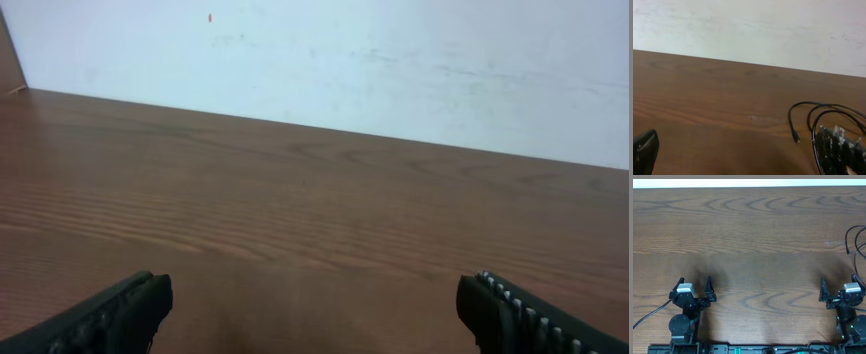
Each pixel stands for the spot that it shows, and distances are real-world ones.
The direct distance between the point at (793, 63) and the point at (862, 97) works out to 24.2cm.
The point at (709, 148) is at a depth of 27.4cm.
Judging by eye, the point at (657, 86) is 40.2cm from the camera.
